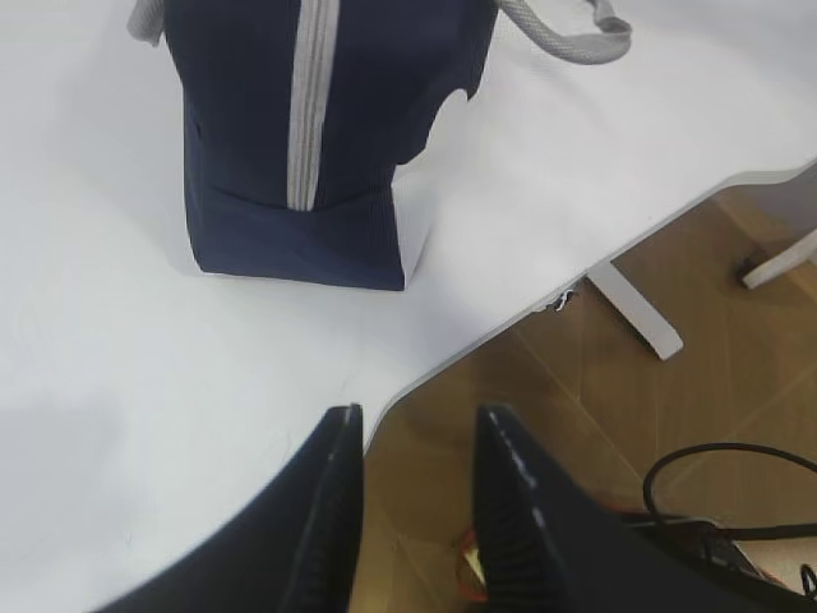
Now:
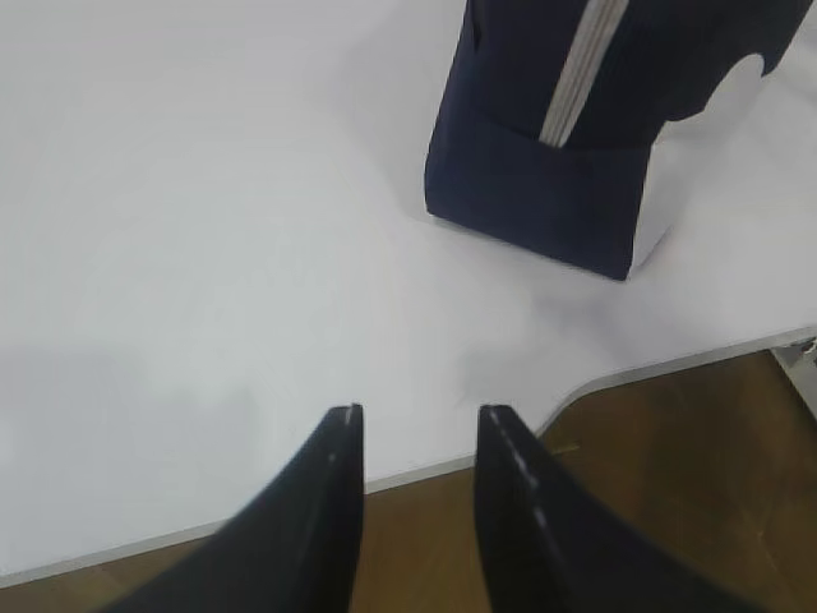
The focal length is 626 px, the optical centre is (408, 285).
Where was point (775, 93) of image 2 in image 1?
[492, 61]
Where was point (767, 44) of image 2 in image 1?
[465, 78]
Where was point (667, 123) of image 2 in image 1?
[397, 166]
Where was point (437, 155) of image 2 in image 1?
[192, 220]
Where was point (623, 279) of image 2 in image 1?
[402, 289]
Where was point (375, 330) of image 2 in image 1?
[183, 411]
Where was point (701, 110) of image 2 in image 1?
[423, 148]
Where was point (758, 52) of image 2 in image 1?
[459, 88]
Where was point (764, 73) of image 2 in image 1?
[468, 98]
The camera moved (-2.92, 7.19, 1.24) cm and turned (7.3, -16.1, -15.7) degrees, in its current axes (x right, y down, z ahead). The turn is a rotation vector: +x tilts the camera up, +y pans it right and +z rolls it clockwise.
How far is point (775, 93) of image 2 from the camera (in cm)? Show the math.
Same point in image 1: (492, 61)
Lens distortion: small
Corrected for the turn = (492, 61) rotated by (-7.3, 16.1, 15.7) degrees = (727, 188)
Shift in y = 188 − 93 = 95 px
Pixels from centre = 188 − 285 = -97 px
Depth = (focal length × move down − pixels from centre × move ahead) ÷ shift = (626 × 7.19 − (-97) × 1.24) ÷ 95 = (4500.94 − (-120.28)) ÷ 95 = 4621.22 ÷ 95 = 48.6 cm
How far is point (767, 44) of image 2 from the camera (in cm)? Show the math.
Same point in image 1: (465, 78)
Lens distortion: small
Corrected for the turn = (465, 78) rotated by (-7.3, 16.1, 15.7) degrees = (692, 199)
Shift in y = 199 − 44 = 155 px
Pixels from centre = 199 − 285 = -86 px
Depth = (focal length × move down − pixels from centre × move ahead) ÷ shift = (626 × 7.19 − (-86) × 1.24) ÷ 155 = (4500.94 − (-106.64)) ÷ 155 = 4607.58 ÷ 155 = 29.7 cm
